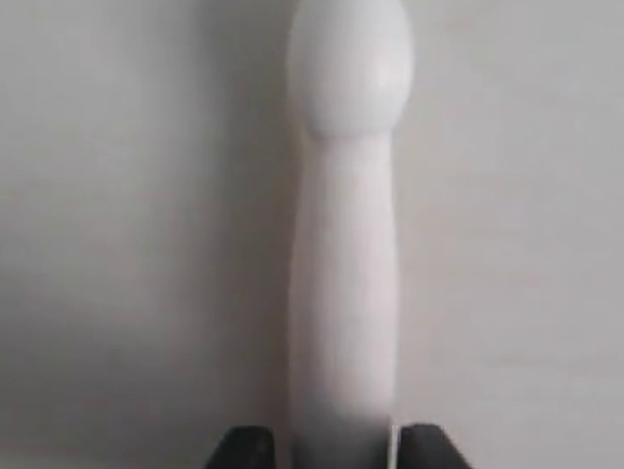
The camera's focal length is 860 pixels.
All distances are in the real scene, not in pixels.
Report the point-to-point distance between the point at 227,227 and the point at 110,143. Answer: 0.019 metres
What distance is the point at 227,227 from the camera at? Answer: 0.119 metres
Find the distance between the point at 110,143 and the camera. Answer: 0.115 metres
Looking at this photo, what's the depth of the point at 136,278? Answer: 0.122 metres
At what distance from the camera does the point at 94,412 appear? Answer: 0.131 metres
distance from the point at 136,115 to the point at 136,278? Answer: 0.023 metres
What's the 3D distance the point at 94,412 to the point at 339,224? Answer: 0.052 metres
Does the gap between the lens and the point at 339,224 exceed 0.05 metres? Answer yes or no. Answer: yes
